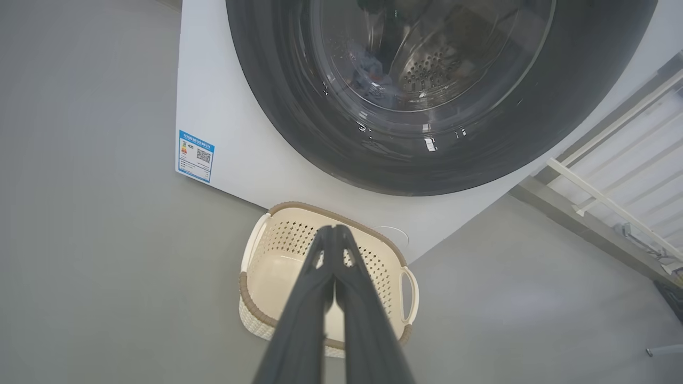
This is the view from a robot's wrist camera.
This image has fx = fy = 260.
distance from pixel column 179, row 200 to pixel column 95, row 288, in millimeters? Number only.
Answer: 190
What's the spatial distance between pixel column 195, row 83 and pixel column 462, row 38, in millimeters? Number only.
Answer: 376
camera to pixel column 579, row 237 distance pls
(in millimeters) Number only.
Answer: 1313
